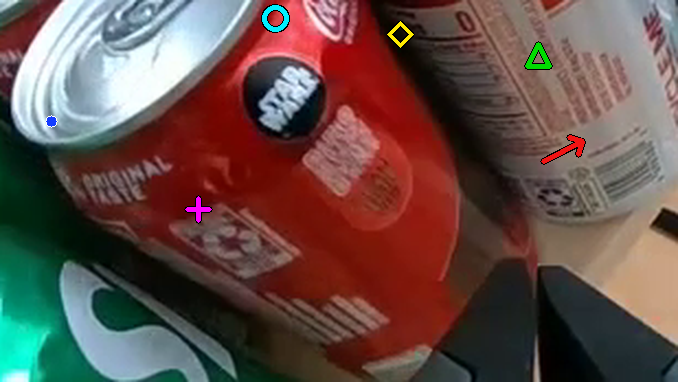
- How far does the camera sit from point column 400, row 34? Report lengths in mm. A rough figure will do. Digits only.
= 145
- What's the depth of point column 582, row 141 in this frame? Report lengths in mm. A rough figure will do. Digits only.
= 158
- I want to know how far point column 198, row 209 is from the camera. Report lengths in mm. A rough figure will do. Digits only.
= 121
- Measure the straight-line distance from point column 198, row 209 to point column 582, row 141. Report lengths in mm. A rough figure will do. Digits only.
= 88
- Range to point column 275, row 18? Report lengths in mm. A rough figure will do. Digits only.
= 116
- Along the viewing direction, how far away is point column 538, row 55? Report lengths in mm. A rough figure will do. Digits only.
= 138
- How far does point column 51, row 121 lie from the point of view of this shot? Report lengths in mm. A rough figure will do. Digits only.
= 121
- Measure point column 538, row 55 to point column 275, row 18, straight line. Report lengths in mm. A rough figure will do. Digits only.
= 54
